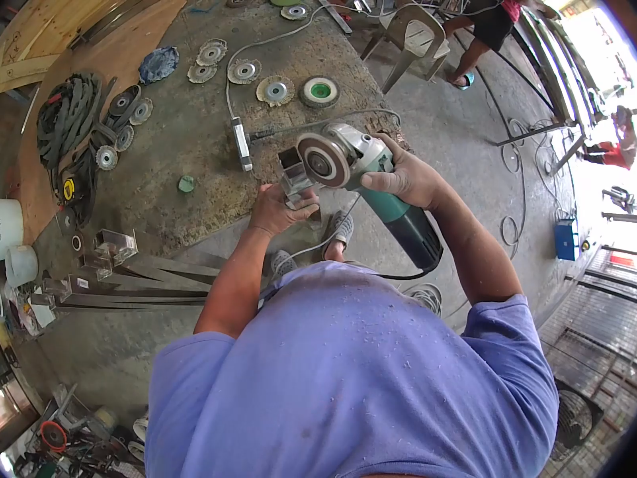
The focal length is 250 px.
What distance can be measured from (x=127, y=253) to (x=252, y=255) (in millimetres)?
234

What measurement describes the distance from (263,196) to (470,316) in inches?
16.66

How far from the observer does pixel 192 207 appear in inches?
21.17

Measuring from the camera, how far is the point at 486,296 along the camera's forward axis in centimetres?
29.9

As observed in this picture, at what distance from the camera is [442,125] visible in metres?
1.37

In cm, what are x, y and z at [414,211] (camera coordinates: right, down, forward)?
(13.9, -3.9, 33.5)

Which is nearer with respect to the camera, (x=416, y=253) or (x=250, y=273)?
(x=416, y=253)

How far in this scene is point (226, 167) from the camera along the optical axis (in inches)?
20.98

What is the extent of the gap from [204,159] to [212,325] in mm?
400

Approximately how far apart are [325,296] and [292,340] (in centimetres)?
9.7

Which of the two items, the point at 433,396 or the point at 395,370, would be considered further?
the point at 395,370

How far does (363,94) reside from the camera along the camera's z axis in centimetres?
54.3

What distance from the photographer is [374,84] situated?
21.44 inches

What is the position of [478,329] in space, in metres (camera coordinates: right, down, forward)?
(0.228, 0.125, 0.276)

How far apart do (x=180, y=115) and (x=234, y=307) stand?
513 mm

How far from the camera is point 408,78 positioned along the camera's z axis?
132.9 centimetres

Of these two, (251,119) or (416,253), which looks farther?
(251,119)

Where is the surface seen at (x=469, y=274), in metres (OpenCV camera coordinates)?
(0.229, 0.052, 0.318)

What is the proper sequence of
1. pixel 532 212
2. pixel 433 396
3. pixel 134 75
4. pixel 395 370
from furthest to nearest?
pixel 532 212
pixel 134 75
pixel 395 370
pixel 433 396

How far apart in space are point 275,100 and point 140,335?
1648mm

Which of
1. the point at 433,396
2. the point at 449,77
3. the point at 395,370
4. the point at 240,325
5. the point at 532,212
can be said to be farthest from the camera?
the point at 532,212

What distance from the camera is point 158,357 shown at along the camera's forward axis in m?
0.26

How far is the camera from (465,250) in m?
0.31
